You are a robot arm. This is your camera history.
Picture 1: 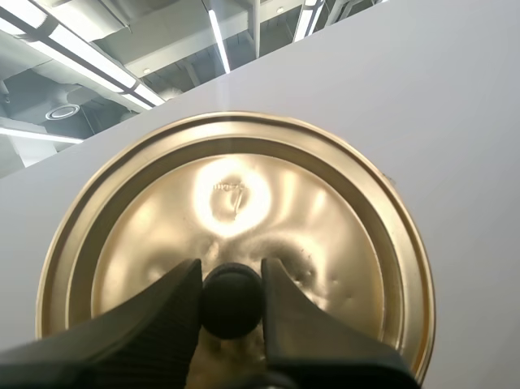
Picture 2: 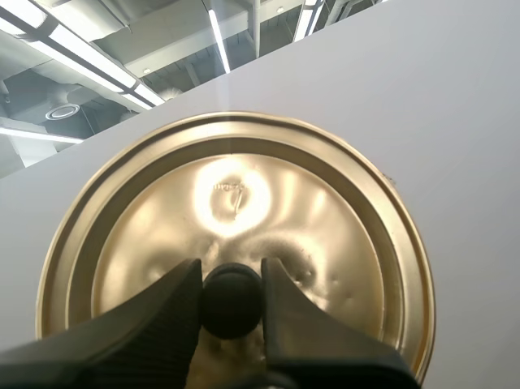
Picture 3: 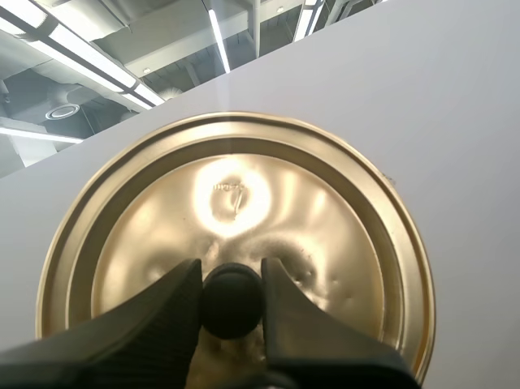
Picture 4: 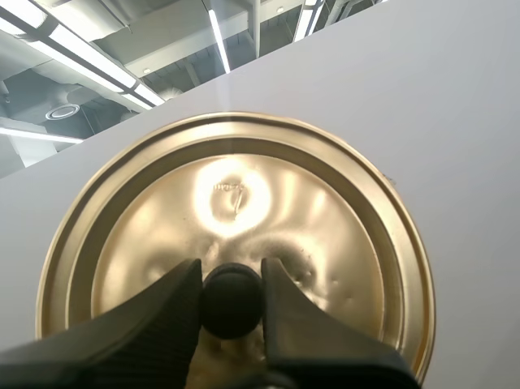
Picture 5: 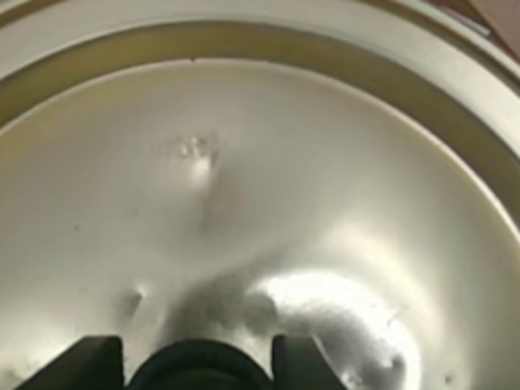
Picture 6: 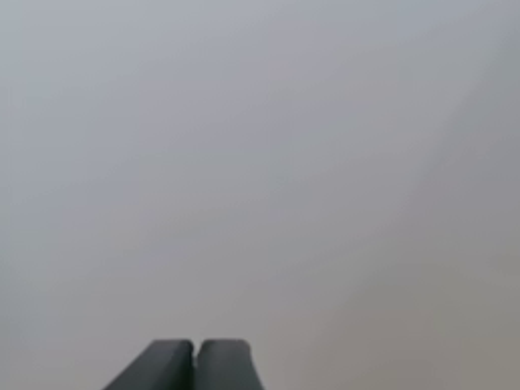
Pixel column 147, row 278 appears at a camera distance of 0.640 m.
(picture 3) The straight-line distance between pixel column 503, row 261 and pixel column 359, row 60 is 0.222 m.
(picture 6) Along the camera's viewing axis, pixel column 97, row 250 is 0.626 m out.
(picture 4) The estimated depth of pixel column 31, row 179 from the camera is 0.282 m.
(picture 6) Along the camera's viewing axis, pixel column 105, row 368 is 0.649 m out.
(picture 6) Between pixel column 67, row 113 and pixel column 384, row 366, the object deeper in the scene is pixel column 384, row 366.
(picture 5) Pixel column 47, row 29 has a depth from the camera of 0.146 m.
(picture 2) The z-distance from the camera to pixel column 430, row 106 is 0.301 m.
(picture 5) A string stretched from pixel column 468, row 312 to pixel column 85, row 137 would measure 0.079 m.
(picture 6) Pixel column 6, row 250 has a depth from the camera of 0.611 m.
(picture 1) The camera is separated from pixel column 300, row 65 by 0.314 m.
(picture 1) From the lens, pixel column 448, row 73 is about 0.310 m away.
